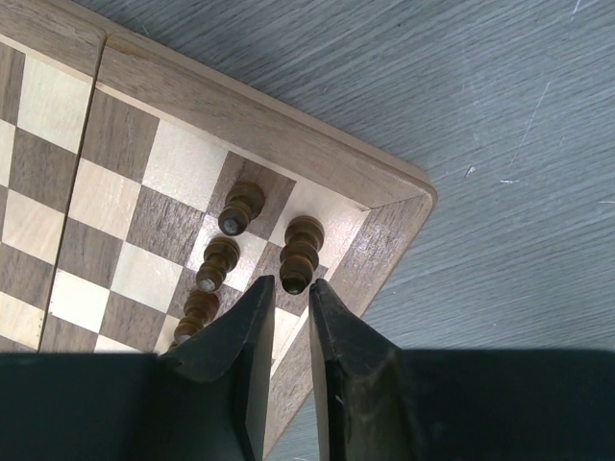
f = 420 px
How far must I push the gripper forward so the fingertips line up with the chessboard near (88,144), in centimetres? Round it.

6 cm

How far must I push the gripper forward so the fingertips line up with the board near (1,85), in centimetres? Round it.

7 cm

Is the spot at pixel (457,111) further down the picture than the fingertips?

no

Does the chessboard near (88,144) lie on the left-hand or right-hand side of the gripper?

left

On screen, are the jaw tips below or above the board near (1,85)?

below

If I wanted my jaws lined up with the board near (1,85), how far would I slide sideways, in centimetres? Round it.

left by 12 cm

